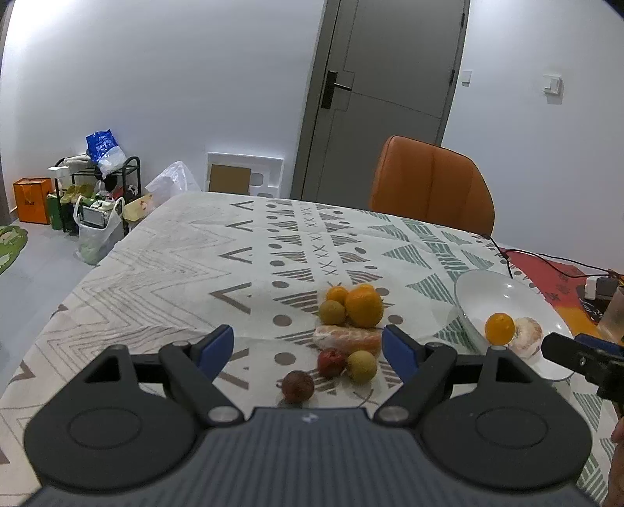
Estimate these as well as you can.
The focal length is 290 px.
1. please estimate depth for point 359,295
27.9 centimetres
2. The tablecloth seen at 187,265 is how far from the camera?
32.1 centimetres
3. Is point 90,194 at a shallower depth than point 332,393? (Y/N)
N
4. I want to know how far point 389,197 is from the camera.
74.8 centimetres
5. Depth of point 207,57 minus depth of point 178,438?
123.8 centimetres
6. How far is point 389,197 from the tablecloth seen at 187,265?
58.4 centimetres
